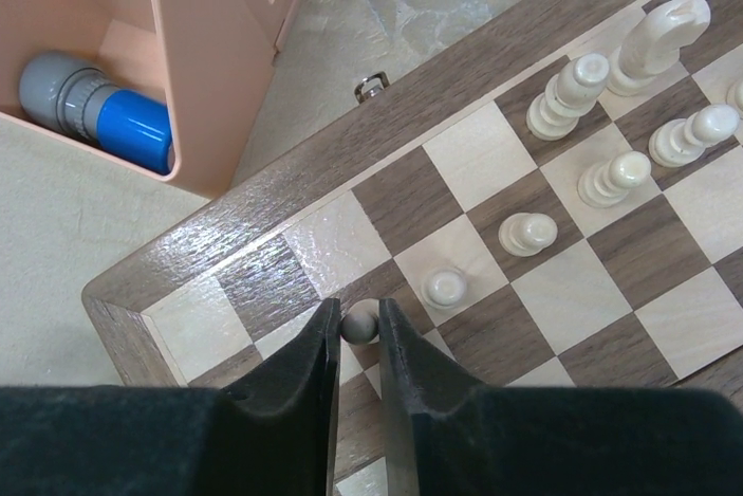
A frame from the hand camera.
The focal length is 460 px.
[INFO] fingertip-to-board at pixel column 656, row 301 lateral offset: right by 0.10 meters
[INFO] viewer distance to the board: 0.16 meters
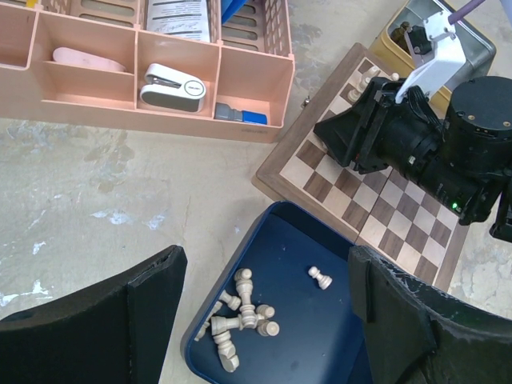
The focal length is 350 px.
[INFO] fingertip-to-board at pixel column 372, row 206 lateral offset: right by 0.11 meters
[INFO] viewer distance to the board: 0.44 meters
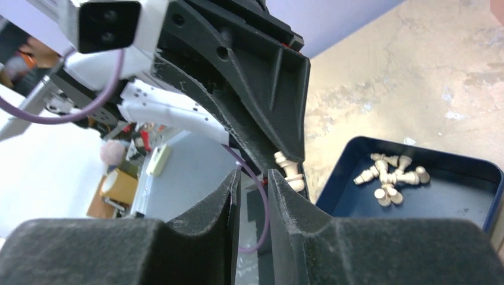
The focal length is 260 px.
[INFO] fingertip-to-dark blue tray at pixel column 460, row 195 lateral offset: right by 0.26 meters
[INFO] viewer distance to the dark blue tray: 0.32 meters
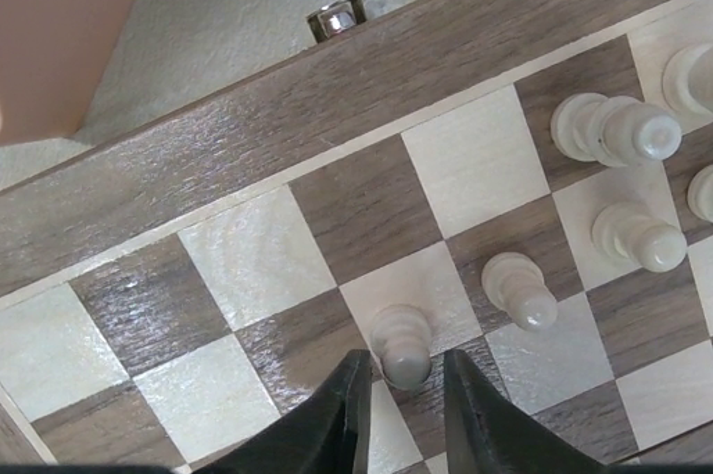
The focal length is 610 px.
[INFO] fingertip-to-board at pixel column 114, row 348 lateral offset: left by 0.08 meters
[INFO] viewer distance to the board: 0.16 meters
